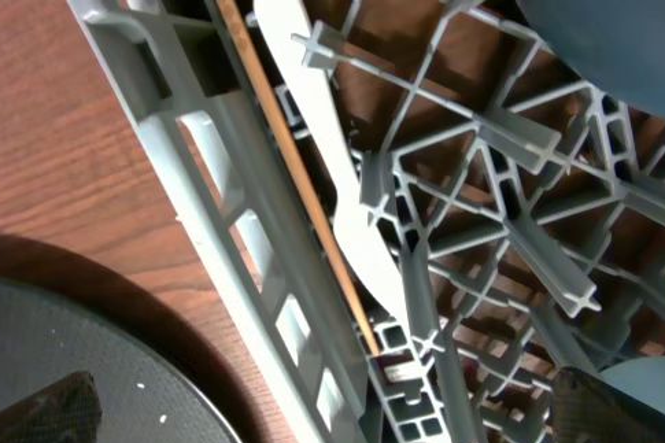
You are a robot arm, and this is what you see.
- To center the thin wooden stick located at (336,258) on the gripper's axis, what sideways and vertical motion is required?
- right by 0.5 cm and down by 2.9 cm
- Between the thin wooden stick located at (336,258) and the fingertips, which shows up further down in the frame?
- the fingertips
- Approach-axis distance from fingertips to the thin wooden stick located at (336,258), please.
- 13.0 cm
